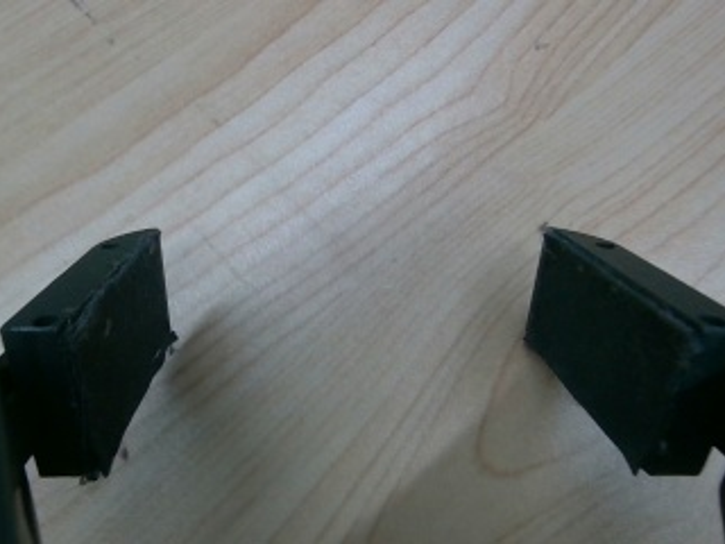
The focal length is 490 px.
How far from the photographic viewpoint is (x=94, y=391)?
0.223 feet

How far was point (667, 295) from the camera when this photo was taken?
74mm

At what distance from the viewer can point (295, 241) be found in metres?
0.120

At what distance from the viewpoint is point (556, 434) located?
0.106 m

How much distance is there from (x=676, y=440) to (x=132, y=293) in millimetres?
85

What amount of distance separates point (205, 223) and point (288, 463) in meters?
0.061

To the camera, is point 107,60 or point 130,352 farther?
point 107,60

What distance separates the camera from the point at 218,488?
0.102m

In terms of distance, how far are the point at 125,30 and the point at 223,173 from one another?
2.50 inches

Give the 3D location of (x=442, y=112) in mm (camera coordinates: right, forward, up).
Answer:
(21, 132, 42)

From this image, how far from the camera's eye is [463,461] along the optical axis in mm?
104

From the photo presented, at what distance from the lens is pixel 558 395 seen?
0.357ft

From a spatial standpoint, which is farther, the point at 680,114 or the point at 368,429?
the point at 680,114

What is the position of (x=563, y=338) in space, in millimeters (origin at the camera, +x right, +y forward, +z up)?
(36, 92, -12)

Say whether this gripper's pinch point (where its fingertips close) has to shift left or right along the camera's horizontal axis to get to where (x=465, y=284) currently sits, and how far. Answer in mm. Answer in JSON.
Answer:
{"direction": "right", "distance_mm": 29}

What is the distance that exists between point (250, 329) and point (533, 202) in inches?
2.91

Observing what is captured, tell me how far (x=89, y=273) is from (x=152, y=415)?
45 millimetres

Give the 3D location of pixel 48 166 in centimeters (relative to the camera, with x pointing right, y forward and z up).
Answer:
(-8.7, 12.8, 2.9)

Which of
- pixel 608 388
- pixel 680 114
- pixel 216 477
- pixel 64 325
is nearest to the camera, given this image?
pixel 64 325

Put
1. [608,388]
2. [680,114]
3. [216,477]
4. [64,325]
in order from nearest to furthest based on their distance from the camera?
[64,325] < [608,388] < [216,477] < [680,114]

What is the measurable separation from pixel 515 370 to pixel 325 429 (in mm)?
43

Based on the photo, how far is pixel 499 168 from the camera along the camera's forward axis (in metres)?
0.126

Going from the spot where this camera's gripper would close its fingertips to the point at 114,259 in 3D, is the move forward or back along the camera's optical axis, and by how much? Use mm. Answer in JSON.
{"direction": "back", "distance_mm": 29}

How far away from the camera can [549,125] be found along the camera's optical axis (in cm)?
13.0

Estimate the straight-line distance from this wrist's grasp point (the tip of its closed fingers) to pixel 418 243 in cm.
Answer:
2.3

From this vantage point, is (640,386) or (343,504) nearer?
(640,386)

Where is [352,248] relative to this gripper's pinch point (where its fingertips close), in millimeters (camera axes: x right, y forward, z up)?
(3, 12, 1)
